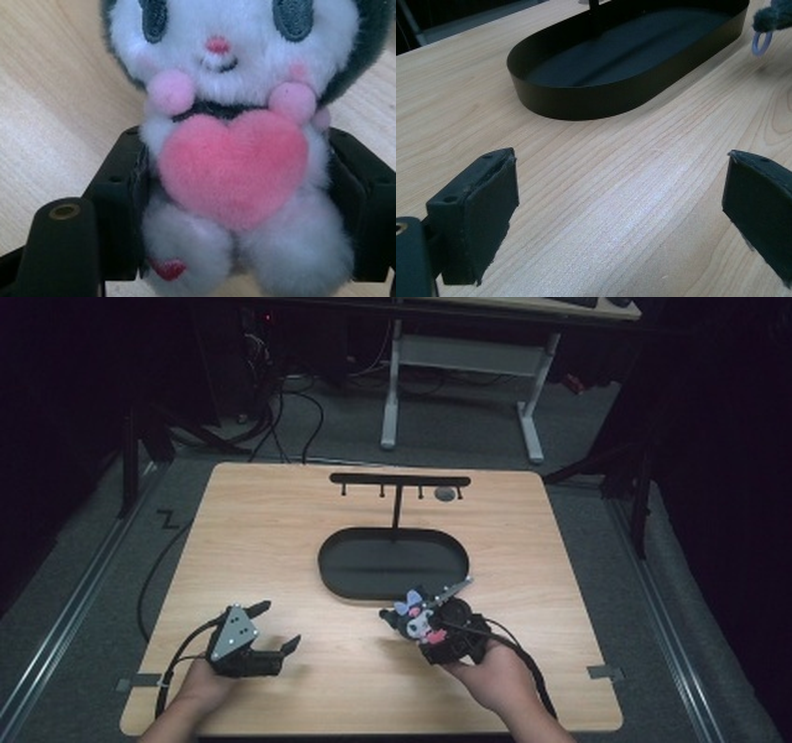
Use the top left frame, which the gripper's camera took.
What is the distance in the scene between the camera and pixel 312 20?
64mm

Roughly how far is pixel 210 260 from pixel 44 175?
4.72 inches

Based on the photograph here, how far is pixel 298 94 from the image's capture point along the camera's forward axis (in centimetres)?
6.7

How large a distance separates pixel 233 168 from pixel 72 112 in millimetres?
120

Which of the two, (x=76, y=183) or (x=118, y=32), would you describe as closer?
(x=118, y=32)

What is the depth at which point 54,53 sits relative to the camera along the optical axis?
16.4 centimetres

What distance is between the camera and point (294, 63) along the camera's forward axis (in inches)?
2.64

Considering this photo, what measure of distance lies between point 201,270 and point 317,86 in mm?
43

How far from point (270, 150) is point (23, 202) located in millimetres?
137

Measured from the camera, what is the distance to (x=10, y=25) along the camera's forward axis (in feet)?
0.545

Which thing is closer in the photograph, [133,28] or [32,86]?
[133,28]

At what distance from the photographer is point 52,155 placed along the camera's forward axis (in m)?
0.162

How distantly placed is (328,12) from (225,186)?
37 millimetres

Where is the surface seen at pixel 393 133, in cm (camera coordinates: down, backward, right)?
(-0.7, -15.7, 8.9)

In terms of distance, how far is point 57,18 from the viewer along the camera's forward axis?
0.165 metres

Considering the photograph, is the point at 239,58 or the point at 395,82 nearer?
the point at 239,58

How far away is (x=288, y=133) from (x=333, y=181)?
0.089ft

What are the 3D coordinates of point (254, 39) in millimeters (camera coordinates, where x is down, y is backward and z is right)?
(-21, -67, 11)

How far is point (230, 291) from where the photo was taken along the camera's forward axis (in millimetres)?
157

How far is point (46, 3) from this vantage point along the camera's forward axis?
16.6 centimetres

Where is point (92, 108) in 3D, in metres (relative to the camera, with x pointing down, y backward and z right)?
(-0.018, -0.162, -0.048)
